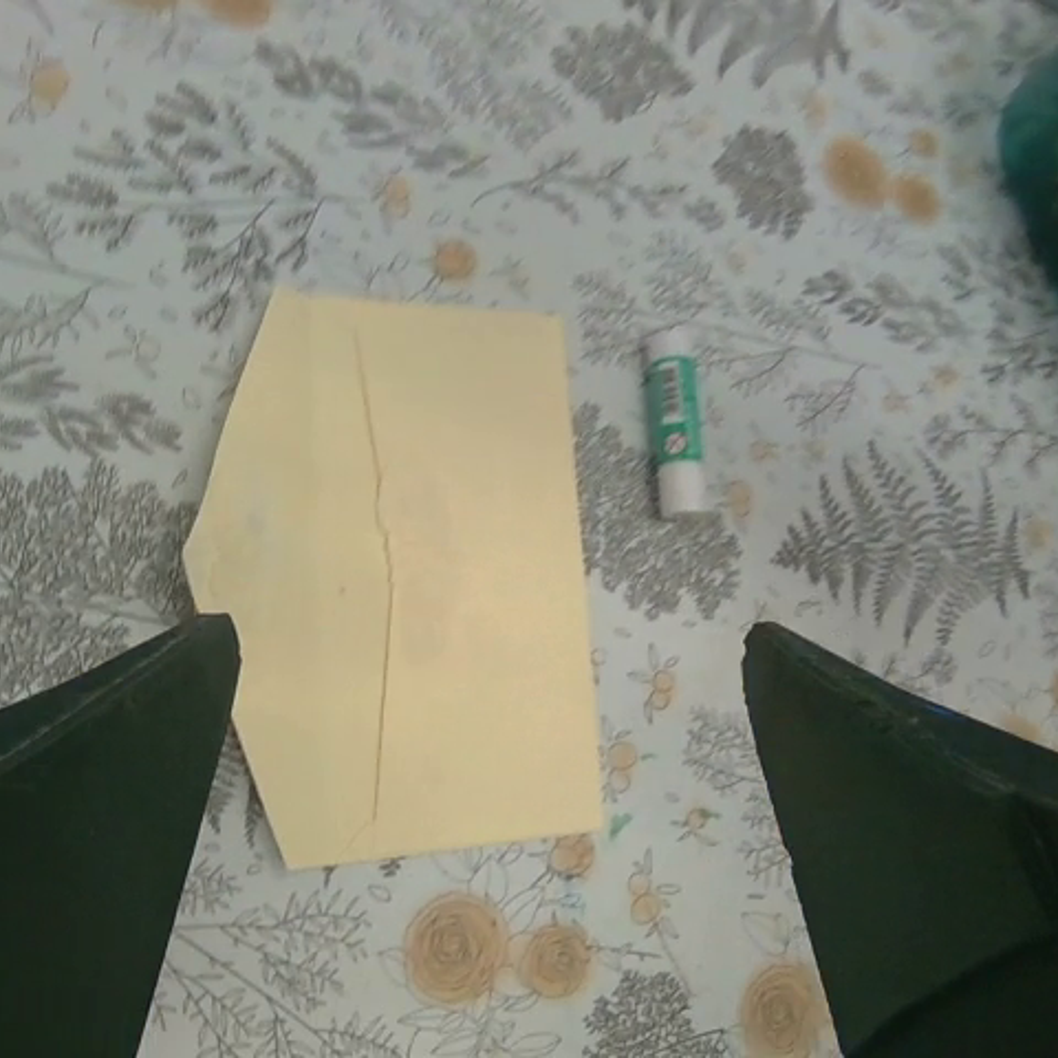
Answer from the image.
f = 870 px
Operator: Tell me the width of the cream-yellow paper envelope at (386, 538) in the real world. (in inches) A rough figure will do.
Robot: Just about 6 in.
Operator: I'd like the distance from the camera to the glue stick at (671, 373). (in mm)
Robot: Roughly 376 mm from the viewpoint.
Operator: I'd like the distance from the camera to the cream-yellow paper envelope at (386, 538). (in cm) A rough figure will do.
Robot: The cream-yellow paper envelope at (386, 538) sits about 34 cm away.
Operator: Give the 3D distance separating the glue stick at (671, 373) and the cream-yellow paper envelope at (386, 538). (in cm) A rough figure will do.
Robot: Best guess: 14 cm.
